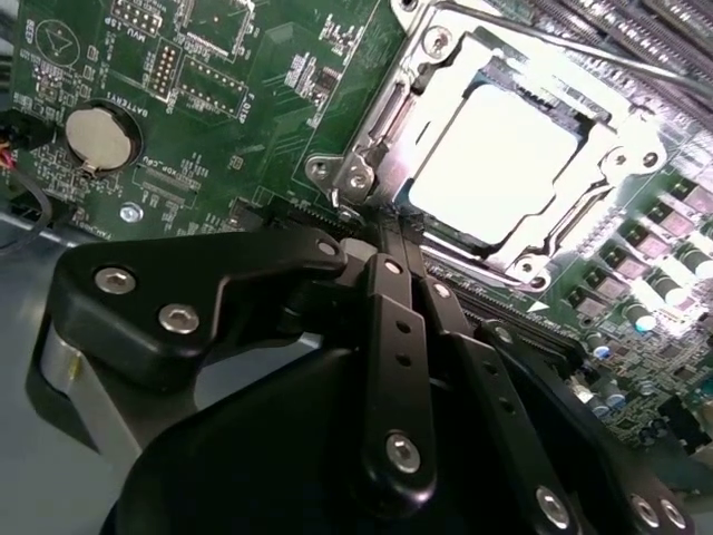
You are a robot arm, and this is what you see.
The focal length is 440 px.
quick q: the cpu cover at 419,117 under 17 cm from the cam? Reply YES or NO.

YES

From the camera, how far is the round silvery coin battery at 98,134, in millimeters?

Approx. 136 mm

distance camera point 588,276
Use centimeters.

Approx. 16.9 cm

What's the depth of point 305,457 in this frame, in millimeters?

Approx. 66 mm

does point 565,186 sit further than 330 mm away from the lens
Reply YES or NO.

NO

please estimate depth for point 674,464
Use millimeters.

Approx. 204 mm

